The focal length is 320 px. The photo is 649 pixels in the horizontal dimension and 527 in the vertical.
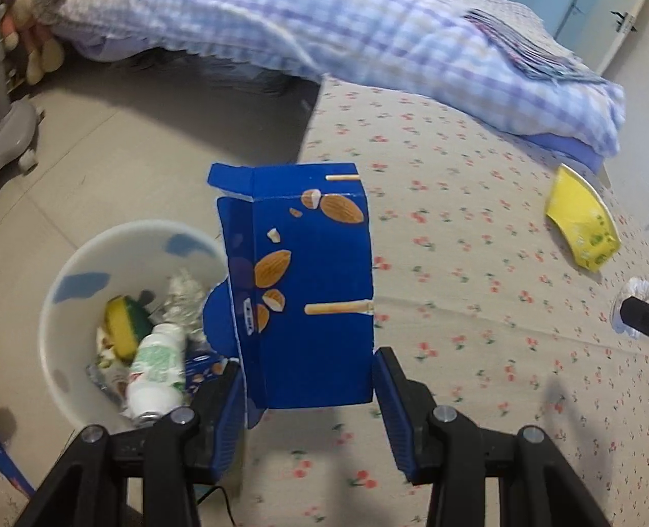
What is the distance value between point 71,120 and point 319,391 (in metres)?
1.107

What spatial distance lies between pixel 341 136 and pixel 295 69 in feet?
0.984

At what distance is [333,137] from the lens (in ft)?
1.022

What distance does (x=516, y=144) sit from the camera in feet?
1.235

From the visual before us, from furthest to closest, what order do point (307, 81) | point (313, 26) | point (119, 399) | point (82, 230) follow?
point (307, 81), point (82, 230), point (313, 26), point (119, 399)

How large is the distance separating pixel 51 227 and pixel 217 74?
24.54 inches

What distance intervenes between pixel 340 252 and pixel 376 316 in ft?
0.350

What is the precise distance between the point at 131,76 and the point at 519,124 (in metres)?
1.163

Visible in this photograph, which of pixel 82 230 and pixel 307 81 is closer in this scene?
pixel 82 230

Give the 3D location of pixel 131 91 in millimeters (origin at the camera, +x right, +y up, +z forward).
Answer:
(-625, 580, 778)

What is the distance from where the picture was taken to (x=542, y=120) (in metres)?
0.327

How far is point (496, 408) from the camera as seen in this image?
0.193 m

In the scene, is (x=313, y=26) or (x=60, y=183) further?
(x=60, y=183)

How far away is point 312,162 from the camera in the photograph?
0.950 ft

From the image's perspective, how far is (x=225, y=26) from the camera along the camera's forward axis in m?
0.453

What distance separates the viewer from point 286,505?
0.150 metres

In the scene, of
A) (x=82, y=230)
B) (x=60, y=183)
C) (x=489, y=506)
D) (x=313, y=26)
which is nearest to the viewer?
(x=489, y=506)

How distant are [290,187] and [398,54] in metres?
0.413

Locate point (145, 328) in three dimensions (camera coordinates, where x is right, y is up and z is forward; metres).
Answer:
(-0.177, -0.063, 0.272)

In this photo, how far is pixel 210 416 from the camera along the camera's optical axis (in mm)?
75

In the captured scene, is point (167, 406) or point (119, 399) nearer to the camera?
point (167, 406)

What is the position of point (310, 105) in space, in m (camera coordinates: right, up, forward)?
(-0.037, 0.442, 0.803)

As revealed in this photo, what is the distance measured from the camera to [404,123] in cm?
33.5
